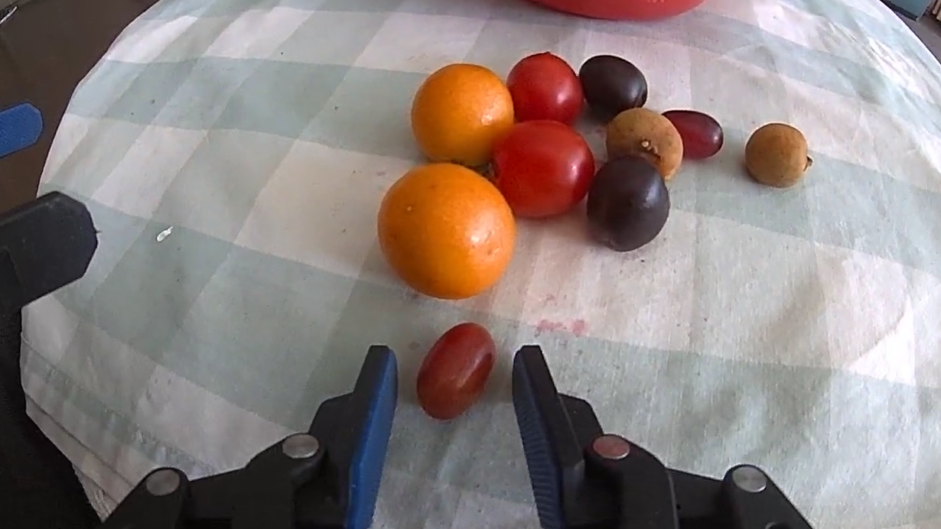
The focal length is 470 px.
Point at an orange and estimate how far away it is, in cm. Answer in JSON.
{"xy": [444, 222], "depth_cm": 11.9}
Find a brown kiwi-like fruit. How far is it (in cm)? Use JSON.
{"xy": [643, 132], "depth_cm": 14.4}
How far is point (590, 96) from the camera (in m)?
0.168
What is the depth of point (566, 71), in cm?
16.1
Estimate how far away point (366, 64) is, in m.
0.215
